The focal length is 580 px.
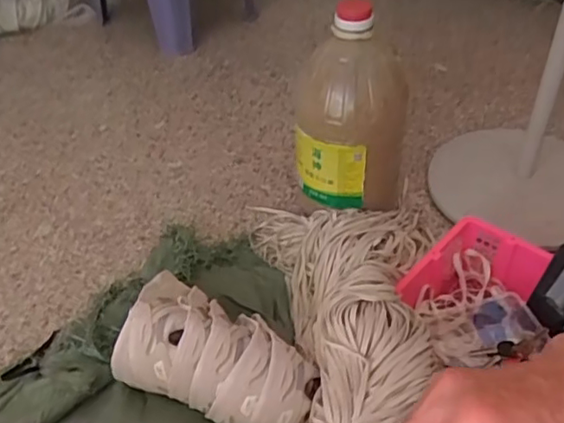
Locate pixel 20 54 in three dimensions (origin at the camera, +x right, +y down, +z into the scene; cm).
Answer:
(-66.4, -39.7, 155.9)

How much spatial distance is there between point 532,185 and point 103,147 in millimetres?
1015

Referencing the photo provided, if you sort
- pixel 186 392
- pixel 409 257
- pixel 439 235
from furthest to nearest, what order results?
pixel 439 235 > pixel 409 257 > pixel 186 392

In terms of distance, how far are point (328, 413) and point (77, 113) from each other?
983mm

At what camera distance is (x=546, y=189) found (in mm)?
1418

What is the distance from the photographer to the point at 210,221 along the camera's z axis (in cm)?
120.0

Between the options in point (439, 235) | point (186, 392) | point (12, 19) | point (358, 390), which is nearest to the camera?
point (358, 390)

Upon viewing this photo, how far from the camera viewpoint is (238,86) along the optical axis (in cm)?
150.9

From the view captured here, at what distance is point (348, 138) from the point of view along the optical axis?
3.438ft

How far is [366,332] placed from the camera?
81.1cm

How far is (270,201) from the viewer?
127.5 cm

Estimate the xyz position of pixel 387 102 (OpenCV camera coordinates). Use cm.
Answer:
(17.5, -17.8, 97.2)

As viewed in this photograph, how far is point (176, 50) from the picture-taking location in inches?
61.08

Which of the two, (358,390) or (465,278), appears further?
(465,278)

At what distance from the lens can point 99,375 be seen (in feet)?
2.894

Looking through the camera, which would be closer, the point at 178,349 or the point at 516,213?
the point at 178,349

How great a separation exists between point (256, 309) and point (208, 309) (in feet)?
0.393

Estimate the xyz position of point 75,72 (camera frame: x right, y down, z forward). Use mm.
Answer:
(-513, -344, 1520)

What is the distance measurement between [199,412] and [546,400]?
67.3 centimetres

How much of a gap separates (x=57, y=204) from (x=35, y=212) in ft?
0.142

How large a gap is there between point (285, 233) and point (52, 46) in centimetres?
85.6

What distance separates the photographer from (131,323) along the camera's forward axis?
82.5cm

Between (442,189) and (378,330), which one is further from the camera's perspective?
(442,189)
